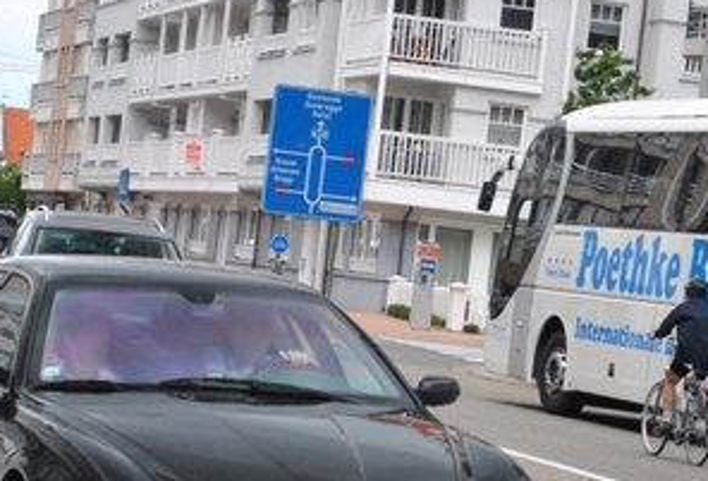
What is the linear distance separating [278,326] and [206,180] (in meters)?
69.2

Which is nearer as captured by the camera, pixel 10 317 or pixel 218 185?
pixel 10 317

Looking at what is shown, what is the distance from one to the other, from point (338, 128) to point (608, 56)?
567 inches

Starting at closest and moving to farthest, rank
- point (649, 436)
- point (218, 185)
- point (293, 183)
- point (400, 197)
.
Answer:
1. point (649, 436)
2. point (293, 183)
3. point (400, 197)
4. point (218, 185)

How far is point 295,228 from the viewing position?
73.3m

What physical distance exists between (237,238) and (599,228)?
48945 mm

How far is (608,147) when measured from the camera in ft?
101

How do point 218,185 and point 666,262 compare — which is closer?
point 666,262

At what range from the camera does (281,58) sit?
7437 centimetres

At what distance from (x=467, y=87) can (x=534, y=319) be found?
33.9m

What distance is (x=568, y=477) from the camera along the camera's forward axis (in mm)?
19372

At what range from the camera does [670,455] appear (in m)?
24.4

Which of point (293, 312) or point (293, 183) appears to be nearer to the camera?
point (293, 312)

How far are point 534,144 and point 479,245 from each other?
110 ft

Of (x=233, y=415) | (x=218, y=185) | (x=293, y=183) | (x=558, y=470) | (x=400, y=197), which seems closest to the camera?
(x=233, y=415)

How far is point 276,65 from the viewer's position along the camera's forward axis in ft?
244

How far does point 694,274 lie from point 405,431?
62.7 ft

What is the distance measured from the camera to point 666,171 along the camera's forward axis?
95.4 ft

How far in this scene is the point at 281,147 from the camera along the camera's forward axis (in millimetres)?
44616

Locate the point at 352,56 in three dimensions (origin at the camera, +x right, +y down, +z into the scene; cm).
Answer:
(-3, -490, 6752)

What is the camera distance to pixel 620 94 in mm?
58055

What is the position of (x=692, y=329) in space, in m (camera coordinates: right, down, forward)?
(3.19, 0.83, 23.77)

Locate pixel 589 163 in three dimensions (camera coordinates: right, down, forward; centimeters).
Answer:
(291, -95, 3130)
